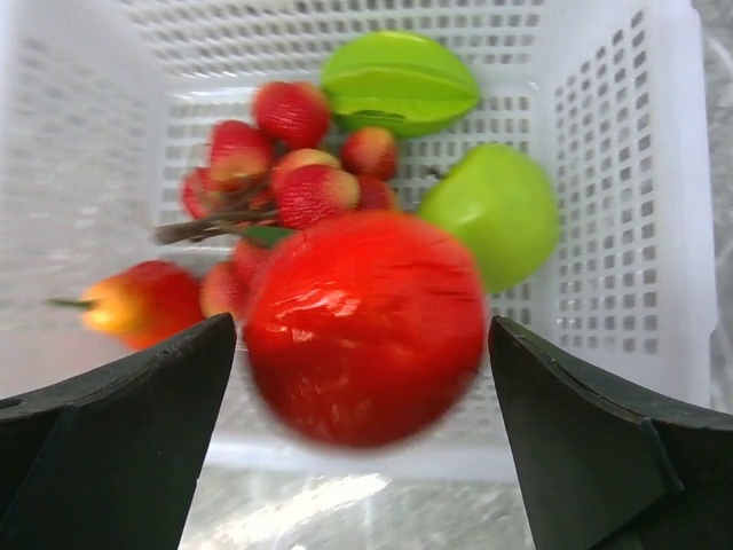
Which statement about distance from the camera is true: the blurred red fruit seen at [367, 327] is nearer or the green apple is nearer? The blurred red fruit is nearer.
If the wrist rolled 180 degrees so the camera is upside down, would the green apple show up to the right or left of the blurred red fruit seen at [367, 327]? Left.
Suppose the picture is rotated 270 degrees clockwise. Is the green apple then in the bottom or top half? Top.
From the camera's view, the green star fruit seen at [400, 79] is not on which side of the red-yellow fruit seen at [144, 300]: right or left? Left.
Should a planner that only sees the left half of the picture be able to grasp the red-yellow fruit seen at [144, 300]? Yes.
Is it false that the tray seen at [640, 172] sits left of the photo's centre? Yes.
